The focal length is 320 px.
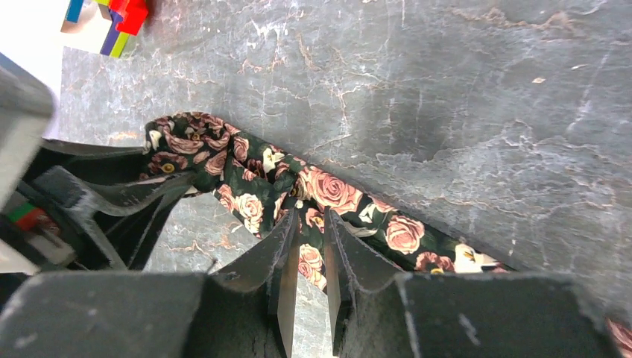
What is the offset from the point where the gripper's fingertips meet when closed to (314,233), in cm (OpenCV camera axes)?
(0.1, 1.4, 3.7)

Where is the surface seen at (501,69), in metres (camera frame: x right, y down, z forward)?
(0.079, -0.047, 0.136)

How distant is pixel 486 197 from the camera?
0.141 meters

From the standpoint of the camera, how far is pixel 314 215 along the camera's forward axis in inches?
7.39

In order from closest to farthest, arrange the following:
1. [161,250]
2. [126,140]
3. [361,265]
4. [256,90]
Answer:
1. [361,265]
2. [256,90]
3. [161,250]
4. [126,140]

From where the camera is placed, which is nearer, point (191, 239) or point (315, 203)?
point (315, 203)

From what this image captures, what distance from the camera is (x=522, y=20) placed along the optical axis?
5.13 inches

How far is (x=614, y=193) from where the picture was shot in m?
0.116

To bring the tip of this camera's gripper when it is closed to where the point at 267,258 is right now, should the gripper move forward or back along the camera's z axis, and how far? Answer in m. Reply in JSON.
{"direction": "back", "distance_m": 0.061}

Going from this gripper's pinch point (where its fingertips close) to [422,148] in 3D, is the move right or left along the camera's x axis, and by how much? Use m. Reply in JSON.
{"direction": "right", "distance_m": 0.055}

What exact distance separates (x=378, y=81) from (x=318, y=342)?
0.533 ft

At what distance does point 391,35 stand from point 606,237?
0.415ft

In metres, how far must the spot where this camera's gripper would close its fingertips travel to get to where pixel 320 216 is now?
0.037

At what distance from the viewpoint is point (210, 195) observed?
27.1 centimetres

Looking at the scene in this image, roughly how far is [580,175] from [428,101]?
6.8cm

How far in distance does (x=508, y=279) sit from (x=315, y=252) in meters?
0.157

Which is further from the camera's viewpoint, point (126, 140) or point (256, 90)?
point (126, 140)

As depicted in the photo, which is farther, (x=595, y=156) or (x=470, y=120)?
(x=470, y=120)

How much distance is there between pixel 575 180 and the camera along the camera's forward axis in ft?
0.400

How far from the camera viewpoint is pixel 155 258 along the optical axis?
338mm

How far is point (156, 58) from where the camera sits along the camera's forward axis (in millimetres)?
319

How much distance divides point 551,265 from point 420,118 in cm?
8.3

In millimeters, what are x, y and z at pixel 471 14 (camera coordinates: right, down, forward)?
(70, -74, 142)

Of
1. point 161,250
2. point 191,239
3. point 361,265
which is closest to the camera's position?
point 361,265

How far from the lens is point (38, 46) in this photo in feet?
1.704

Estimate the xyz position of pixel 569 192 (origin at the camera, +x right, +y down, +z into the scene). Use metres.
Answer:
(0.099, 0.005, 0.123)

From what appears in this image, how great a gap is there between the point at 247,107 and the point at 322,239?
116 mm
